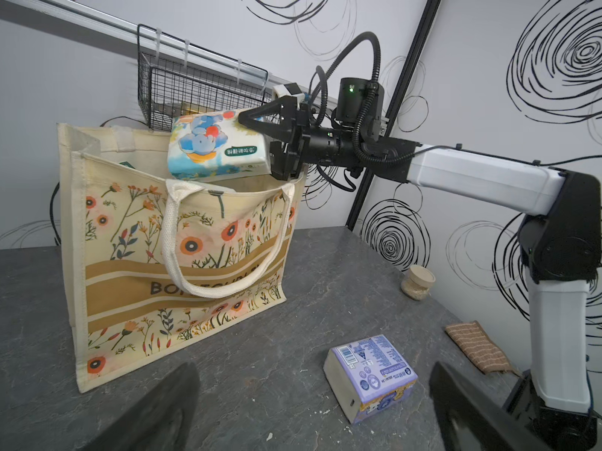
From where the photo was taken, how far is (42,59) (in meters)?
0.47

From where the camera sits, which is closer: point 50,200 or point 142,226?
point 142,226

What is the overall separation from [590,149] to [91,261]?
3.098ft

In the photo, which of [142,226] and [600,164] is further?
[600,164]

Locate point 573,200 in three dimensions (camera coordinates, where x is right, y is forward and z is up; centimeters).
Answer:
(32.7, 28.3, 2.8)

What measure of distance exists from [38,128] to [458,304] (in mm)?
1109

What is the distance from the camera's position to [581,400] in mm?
340

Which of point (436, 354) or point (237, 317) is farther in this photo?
point (436, 354)

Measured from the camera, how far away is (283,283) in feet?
2.13

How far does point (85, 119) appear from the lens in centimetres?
53.5

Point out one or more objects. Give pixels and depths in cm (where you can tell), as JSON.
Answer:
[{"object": "elephant tissue pack", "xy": [214, 144], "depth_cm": 37.0}, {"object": "wire basket", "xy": [192, 89]}, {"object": "canvas bag", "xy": [120, 242], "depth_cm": 31.1}]

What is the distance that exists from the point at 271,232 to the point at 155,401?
0.35 m

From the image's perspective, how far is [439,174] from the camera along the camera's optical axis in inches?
14.01

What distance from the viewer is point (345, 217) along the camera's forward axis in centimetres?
109.5

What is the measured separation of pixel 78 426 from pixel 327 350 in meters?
0.38

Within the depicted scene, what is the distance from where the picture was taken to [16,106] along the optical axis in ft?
1.58

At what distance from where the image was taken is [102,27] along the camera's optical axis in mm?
454

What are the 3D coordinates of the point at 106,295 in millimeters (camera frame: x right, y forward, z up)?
(-242, 330, -83)
